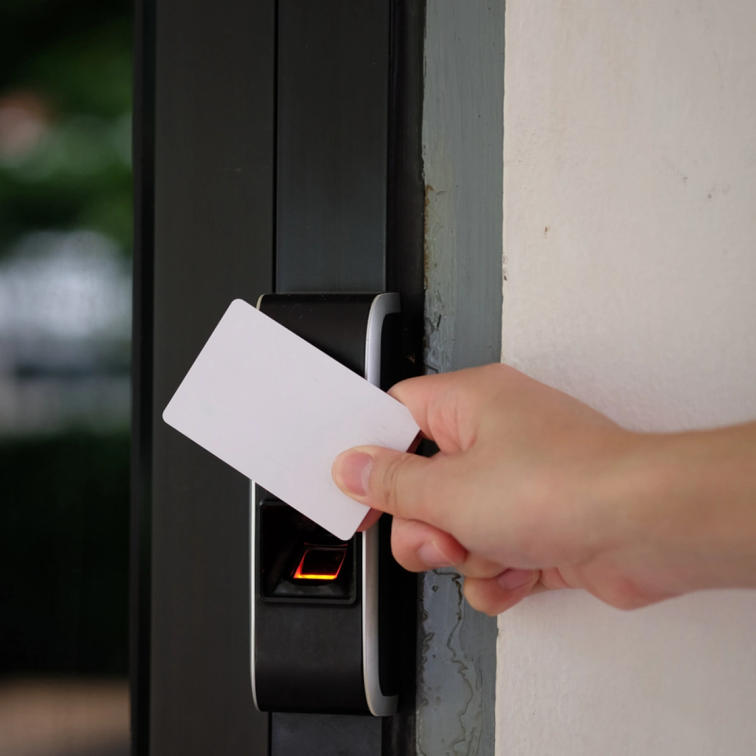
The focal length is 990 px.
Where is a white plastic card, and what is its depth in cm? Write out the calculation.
Pixel: (285, 412)
Edges: (199, 356), (366, 508)
Span in pixels = √((366 - 199)² + (508 - 356)²) = 226 px
True span ≈ 8.9 cm
Depth = focal length · true span / span in pixels = 990 · 8.9 / 226 = 39.0 cm
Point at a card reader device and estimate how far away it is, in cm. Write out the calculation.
Pixel: (319, 567)
Edges: (319, 710), (340, 295)
Span in pixels = √((340 - 319)² + (710 - 295)²) = 416 px
True span ≈ 16.9 cm
Depth = focal length · true span / span in pixels = 990 · 16.9 / 416 = 40.2 cm
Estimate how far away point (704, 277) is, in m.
0.389
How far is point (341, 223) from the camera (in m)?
0.436
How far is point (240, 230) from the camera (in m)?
0.447
